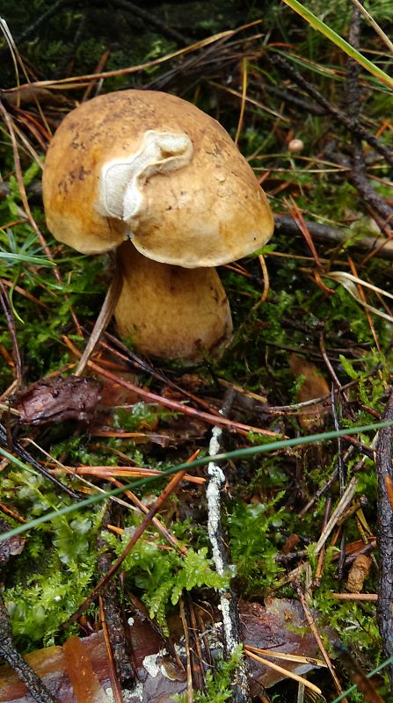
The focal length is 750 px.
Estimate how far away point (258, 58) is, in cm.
33.6
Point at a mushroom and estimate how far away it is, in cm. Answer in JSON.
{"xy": [158, 213], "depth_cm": 22.1}
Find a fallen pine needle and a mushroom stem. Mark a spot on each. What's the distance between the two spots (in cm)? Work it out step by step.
Fallen pine needle: at (287, 656), depth ≈ 20.1 cm
Mushroom stem: at (171, 308), depth ≈ 26.4 cm
Difference in the image plane ≈ 10.2 cm
Depth difference = 26.4 - 20.1 = 6.3 cm
Total distance = √(difference in the image plane² + depth difference²) = √(10.2² + 6.3²) = 12.0 cm
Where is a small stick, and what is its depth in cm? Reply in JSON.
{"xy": [131, 541], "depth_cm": 20.1}
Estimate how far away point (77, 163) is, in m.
0.23
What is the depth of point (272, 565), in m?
0.22
